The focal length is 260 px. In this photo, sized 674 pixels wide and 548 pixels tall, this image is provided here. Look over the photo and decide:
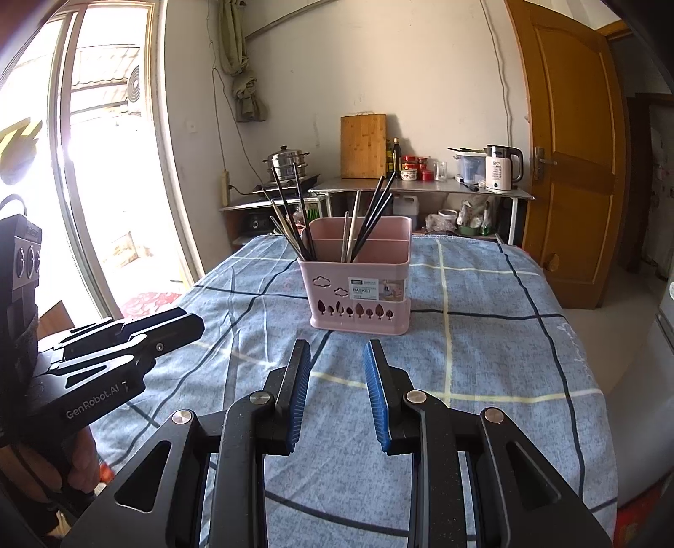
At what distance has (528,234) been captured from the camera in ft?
3.804

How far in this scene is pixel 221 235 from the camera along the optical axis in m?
1.623

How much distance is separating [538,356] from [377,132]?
1.591 meters

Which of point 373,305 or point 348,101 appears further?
point 348,101

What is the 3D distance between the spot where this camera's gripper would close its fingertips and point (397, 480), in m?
0.159

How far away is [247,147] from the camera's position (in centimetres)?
167.6

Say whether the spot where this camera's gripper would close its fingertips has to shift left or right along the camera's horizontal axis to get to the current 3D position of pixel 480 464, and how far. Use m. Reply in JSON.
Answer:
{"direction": "right", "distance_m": 0.042}

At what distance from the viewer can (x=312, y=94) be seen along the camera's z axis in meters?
1.467

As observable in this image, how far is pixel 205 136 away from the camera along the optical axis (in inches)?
51.45

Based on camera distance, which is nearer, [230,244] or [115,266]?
[230,244]

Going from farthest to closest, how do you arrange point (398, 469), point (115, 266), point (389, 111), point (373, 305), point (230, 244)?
point (115, 266)
point (230, 244)
point (389, 111)
point (373, 305)
point (398, 469)

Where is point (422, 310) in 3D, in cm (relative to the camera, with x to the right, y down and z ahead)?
(13.7, 4.3, 39.3)

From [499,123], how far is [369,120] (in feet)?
2.848

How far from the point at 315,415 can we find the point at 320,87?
1.905 m

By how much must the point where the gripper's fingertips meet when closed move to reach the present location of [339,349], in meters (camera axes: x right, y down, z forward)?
(0.004, 0.053, 0.211)

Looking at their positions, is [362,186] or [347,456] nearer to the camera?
[347,456]

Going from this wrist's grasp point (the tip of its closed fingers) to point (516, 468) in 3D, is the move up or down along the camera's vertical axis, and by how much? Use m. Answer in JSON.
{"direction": "down", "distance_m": 0.017}

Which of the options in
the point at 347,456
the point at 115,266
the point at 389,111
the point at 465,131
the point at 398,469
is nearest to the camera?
the point at 398,469

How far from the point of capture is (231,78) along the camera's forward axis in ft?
4.357

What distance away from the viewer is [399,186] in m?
1.303

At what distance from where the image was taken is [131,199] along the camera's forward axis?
7.647 ft

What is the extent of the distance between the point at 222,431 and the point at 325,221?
36.5cm

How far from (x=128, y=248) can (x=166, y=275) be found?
1.952m

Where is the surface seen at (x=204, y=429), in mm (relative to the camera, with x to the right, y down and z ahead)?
(-43, 48, 67)

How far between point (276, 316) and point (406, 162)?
56.69 inches

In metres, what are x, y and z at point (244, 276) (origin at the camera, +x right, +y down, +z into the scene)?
(-0.205, -0.014, 0.561)

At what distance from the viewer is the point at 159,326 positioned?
5.38 inches
